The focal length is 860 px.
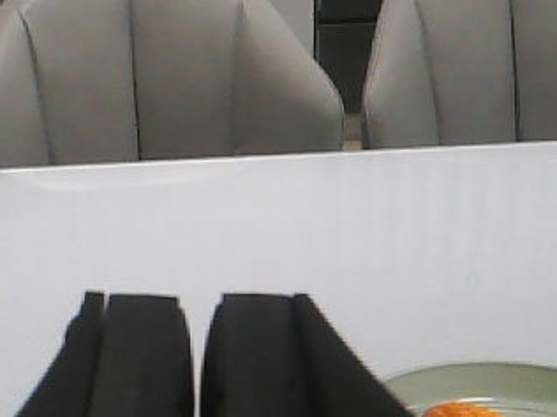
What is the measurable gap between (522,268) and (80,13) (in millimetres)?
689

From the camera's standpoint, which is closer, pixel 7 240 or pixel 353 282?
pixel 353 282

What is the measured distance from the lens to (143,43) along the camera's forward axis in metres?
1.132

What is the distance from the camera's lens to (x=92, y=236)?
69.0 centimetres

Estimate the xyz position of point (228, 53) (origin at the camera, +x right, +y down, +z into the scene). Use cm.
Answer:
(-6.5, -20.3, 112.2)

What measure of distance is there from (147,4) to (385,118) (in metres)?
0.348

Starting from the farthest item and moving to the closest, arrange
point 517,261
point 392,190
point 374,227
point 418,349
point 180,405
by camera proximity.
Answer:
point 392,190 > point 374,227 > point 517,261 > point 418,349 > point 180,405

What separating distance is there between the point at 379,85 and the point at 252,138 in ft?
0.573

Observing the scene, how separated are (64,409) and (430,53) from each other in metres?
1.140

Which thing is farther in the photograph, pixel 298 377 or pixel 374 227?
pixel 374 227

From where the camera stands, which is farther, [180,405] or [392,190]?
[392,190]

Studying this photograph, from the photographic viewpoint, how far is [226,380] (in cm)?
10.0

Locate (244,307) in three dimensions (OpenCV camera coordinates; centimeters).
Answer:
(-0.5, 1.3, 11.5)

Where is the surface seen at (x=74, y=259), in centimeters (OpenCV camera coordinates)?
(-15.5, 3.9, 65.1)

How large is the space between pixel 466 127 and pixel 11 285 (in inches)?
30.24

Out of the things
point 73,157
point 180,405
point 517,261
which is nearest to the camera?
point 180,405

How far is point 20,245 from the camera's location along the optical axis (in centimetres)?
67.3

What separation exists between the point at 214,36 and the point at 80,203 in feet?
1.435

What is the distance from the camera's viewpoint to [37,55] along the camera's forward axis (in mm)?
1064

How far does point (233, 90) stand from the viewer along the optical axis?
44.23 inches

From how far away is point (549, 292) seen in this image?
0.609m

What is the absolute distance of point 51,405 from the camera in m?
0.088

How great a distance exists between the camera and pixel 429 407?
17.76 inches
